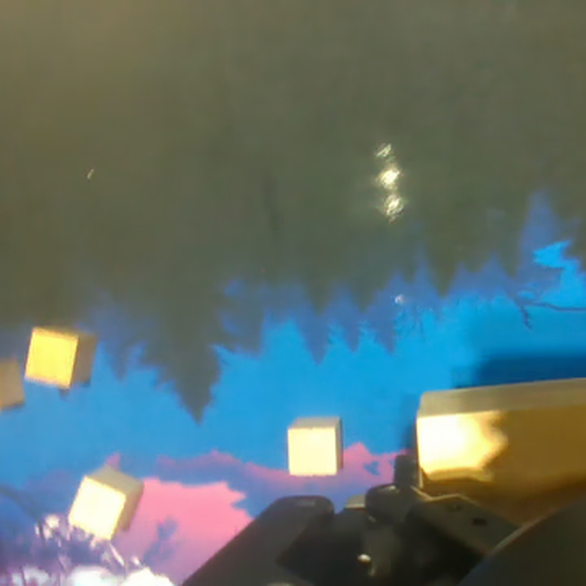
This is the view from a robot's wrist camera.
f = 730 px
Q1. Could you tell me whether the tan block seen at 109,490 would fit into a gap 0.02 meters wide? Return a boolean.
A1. false

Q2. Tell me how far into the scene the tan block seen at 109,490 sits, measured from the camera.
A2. 0.465 meters

